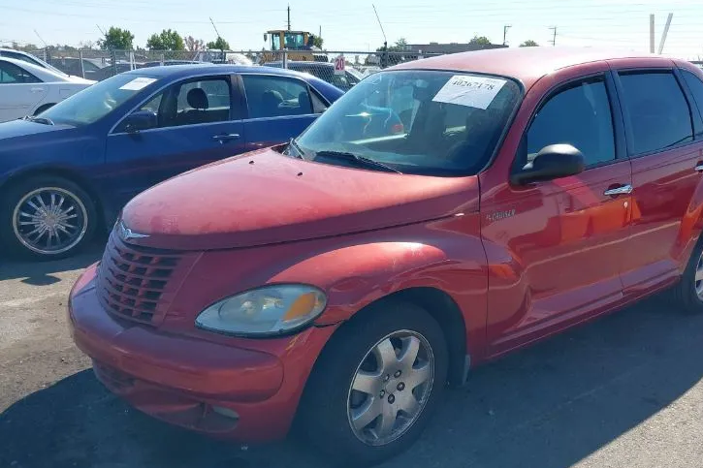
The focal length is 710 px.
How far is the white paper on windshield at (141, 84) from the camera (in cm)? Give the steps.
Edges: (120, 89), (157, 80)
Real size ≈ 35.5 cm
Size in the image = √((157 - 120)² + (89 - 80)²) = 38 px
Depth = focal length · real size / size in the image = 710 · 35.5 / 38 = 663.3 cm
